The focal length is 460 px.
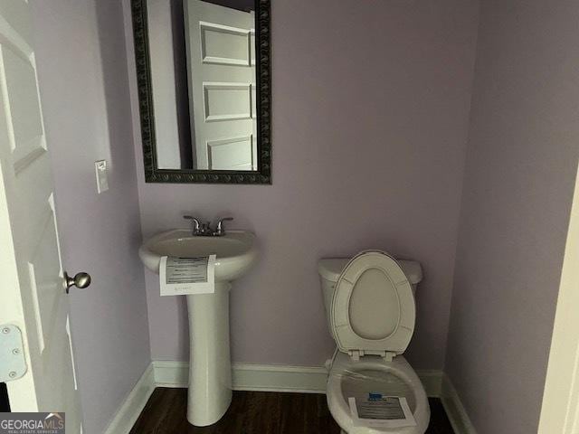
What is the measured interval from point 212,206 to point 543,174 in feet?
4.36

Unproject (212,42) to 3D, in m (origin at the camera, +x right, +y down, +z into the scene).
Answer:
(-0.32, -0.73, 1.92)

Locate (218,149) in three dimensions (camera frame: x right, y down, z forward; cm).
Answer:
(-31, -30, 202)

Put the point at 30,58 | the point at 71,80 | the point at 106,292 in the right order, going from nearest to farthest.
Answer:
the point at 30,58 < the point at 71,80 < the point at 106,292

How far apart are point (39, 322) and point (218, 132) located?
1.29 meters

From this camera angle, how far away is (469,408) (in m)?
1.86

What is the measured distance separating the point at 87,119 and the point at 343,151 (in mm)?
1015

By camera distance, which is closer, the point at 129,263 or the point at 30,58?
the point at 30,58

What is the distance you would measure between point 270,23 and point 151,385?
1775 millimetres

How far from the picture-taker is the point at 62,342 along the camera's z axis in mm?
1043

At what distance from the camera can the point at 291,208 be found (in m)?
2.06

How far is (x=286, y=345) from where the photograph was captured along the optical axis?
2238mm

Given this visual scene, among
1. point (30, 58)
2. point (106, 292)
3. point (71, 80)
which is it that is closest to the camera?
point (30, 58)

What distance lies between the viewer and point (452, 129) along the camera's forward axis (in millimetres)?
1933

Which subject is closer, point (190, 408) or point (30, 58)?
point (30, 58)

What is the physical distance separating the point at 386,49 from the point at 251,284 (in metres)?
1.19

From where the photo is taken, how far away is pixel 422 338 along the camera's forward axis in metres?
2.18

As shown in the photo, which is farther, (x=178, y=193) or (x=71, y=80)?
(x=178, y=193)

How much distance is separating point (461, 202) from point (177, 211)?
4.14ft

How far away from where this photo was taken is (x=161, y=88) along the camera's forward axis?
78.1 inches

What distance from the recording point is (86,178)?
1.62 m

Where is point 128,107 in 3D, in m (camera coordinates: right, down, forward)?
(-0.69, -0.48, 1.99)

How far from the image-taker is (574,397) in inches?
31.3
